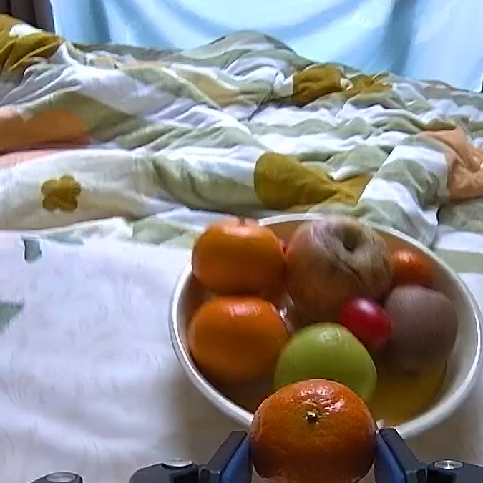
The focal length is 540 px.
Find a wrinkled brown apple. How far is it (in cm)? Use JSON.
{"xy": [339, 260], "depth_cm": 31.1}
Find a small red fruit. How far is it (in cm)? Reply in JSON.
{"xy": [365, 320], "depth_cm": 29.7}
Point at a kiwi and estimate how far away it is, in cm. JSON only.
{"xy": [423, 323], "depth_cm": 31.0}
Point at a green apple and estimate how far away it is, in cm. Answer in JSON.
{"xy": [325, 363], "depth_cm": 27.1}
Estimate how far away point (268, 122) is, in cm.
97.2
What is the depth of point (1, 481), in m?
0.25
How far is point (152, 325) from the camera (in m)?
0.34
